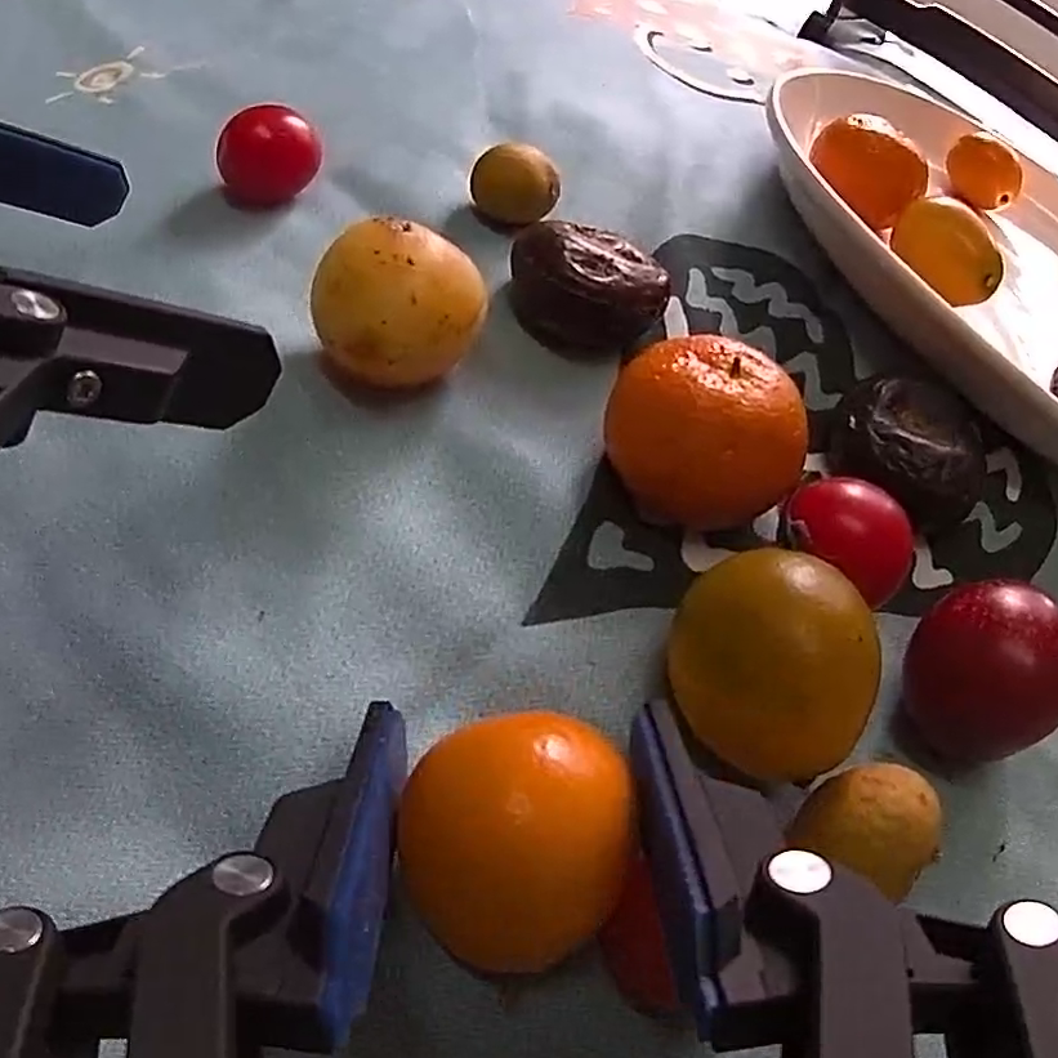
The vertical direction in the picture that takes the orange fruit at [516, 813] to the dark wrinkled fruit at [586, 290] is up.
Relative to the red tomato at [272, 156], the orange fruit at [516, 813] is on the right in the image.
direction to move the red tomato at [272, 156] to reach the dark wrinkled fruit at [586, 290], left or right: right
